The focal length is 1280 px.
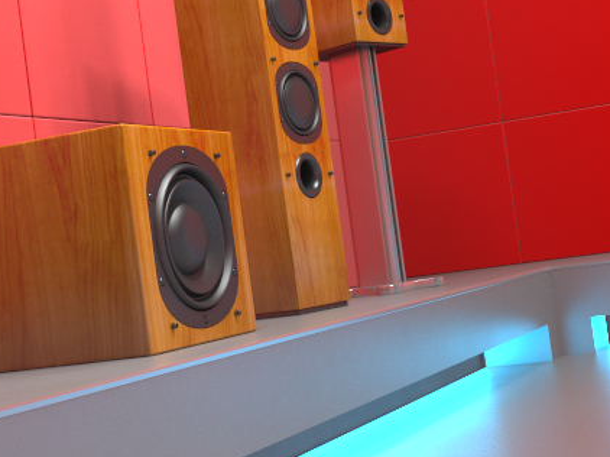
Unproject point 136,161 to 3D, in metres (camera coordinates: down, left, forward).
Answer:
(-0.10, 0.26, 2.02)

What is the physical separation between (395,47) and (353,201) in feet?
1.38

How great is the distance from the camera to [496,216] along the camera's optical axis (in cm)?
446

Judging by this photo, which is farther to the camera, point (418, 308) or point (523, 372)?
point (523, 372)

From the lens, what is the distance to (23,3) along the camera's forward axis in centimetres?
285

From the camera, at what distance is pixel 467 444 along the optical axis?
227 cm

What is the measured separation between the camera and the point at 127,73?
126 inches

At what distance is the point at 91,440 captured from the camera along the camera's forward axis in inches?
59.5

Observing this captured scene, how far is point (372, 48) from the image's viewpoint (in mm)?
3326

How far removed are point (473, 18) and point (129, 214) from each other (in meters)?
2.72

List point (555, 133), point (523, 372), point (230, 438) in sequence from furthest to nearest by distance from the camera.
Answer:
point (555, 133)
point (523, 372)
point (230, 438)

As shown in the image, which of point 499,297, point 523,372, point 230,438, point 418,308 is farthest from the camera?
point 523,372

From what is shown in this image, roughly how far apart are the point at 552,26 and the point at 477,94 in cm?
35

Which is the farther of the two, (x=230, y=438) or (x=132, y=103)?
(x=132, y=103)

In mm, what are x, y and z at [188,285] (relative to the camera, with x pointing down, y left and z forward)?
(92, 188, 2105)

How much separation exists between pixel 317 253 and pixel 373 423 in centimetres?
38

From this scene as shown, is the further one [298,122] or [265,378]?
[298,122]

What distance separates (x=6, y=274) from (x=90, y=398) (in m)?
0.63

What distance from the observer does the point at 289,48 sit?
2812 mm

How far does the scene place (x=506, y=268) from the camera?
4.12 metres

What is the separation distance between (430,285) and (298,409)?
1354 millimetres

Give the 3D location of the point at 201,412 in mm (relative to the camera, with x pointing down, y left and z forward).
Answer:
(248, 138, 1744)

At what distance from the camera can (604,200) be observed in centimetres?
430
